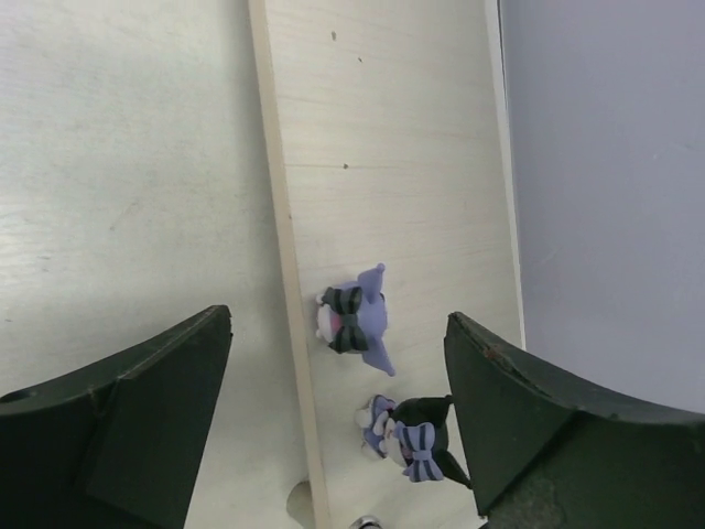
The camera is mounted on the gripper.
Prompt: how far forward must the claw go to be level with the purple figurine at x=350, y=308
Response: It's 29mm.

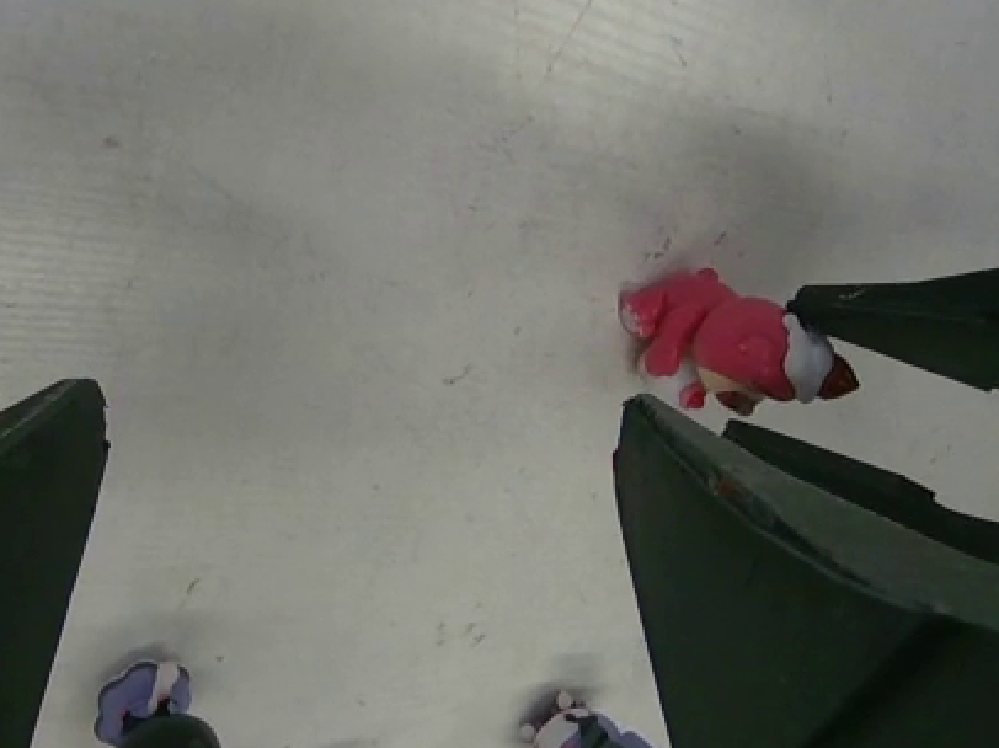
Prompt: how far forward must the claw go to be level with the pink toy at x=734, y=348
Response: It's 88mm.

